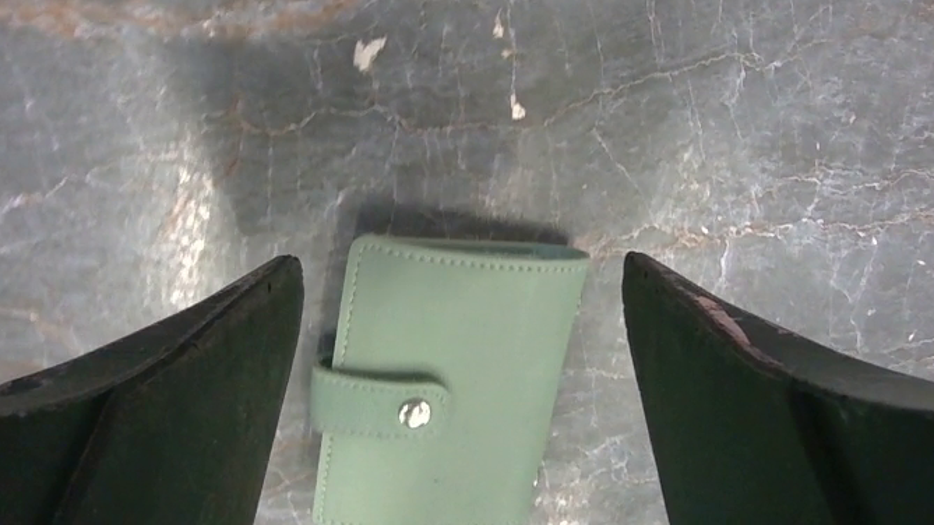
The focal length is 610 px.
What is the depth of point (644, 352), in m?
0.130
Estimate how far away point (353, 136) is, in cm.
17.7
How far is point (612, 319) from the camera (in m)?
0.220
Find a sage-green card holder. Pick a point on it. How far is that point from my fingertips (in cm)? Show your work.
Where the fingertips would meet: pixel (459, 267), depth ≈ 14.9 cm
Sage-green card holder: pixel (434, 388), depth ≈ 18.9 cm
Ahead = object depth − fingertip depth = 18.9 − 14.9 = 4.0 cm
Right of the fingertips ≈ -0.8 cm
Down from the fingertips ≈ 4.3 cm
Distance = √(ahead² + right² + down²) = √(4.0² + (-0.8)² + 4.3²) = 5.9 cm
